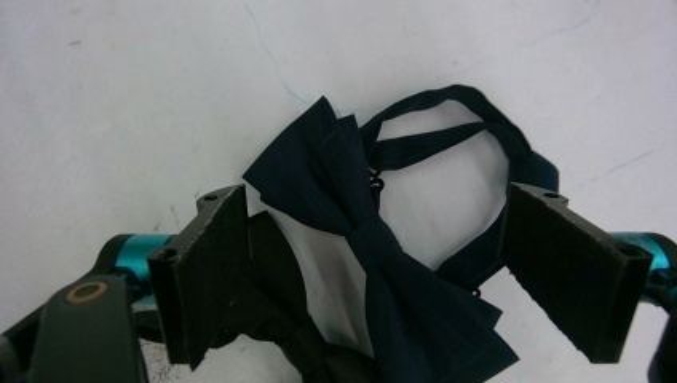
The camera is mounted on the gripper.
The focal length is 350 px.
Measured from the camera, the point at (192, 249) is 0.069 m away.
distance from the point at (422, 177) to the point at (174, 356) is roughly 0.118 m
Taking depth into account, the point at (192, 249) and the point at (106, 230) are 0.100 m apart.
Out of the point at (64, 118) and the point at (174, 356), closest to the camera is the point at (174, 356).
Of the two, the point at (371, 294) and the point at (422, 177), the farther is the point at (422, 177).
